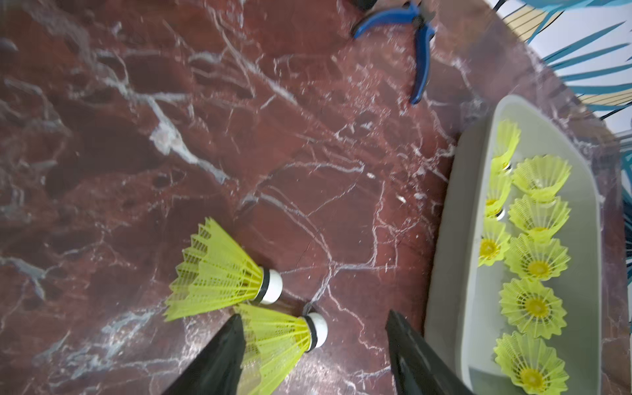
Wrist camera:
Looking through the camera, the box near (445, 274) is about 24.2 centimeters away.
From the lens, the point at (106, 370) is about 15.2 centimeters away.
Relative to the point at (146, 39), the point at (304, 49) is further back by 5.7 centimeters.
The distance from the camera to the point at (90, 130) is 16.5 centimeters.
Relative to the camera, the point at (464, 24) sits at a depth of 36.8 centimeters.
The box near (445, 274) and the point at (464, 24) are 38.5 centimeters apart.
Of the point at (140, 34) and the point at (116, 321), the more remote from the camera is the point at (140, 34).
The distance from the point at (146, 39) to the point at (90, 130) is 8.6 centimeters.
